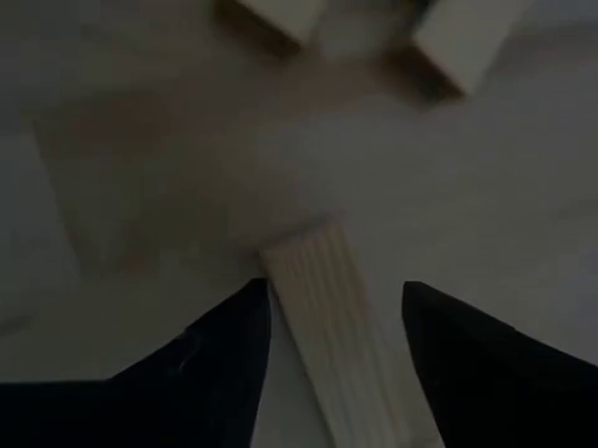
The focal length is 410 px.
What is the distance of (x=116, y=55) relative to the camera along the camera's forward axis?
0.339 feet

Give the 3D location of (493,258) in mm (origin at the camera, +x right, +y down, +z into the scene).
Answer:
(73, 13, 149)

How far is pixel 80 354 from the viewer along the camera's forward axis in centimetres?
11.2

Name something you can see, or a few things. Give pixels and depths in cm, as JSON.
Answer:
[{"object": "tan wooden bar", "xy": [329, 326], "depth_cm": 13.1}]

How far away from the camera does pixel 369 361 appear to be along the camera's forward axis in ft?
0.452

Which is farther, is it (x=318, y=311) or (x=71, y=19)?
(x=318, y=311)

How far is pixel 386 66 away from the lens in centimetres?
12.5

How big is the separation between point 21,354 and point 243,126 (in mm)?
86

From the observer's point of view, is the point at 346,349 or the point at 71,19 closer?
the point at 71,19

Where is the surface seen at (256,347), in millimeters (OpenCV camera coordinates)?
(-9, 26, 86)

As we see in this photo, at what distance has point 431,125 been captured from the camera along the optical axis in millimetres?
133

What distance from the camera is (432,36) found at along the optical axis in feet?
0.371

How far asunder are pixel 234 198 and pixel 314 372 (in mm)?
62

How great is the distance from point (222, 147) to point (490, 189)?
9.5 centimetres

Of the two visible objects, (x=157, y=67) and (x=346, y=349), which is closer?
(x=157, y=67)

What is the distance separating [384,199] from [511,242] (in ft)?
0.188

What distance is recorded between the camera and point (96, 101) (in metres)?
0.104

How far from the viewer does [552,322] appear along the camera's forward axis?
0.537ft
